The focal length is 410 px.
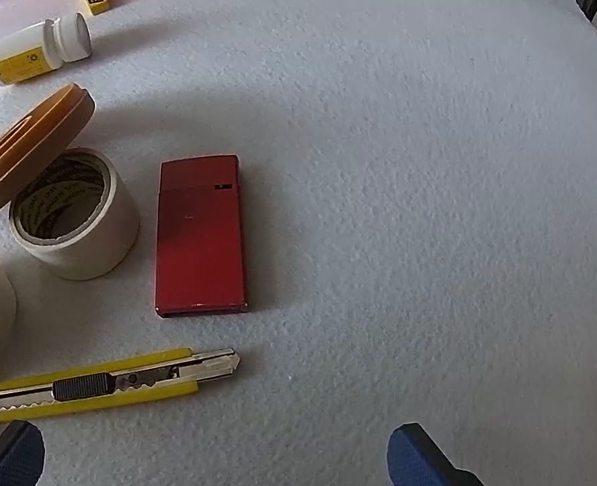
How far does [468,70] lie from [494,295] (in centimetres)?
14.5

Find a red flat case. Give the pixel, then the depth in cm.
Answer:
(201,236), 15.5 cm

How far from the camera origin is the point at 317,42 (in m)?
0.228

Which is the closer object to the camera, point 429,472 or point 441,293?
point 429,472

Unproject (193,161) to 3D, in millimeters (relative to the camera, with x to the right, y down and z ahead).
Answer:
(-44, -35, 171)

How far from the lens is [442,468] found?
8.4 cm

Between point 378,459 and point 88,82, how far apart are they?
0.243m

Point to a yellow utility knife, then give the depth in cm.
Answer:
(95, 384), 12.8 cm

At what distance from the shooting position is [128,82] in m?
0.209

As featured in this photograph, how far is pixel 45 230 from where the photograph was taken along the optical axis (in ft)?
0.523

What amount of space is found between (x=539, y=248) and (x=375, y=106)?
4.18 inches

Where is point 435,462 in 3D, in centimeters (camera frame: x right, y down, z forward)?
(3.6, 5.1, 8.7)

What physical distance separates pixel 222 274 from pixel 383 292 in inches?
2.47

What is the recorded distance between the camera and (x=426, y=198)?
181 millimetres

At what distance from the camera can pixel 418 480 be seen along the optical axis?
3.51 inches

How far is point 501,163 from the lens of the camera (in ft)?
0.641

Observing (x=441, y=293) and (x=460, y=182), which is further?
(x=460, y=182)

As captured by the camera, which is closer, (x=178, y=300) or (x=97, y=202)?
(x=178, y=300)

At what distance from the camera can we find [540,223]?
18.2 cm
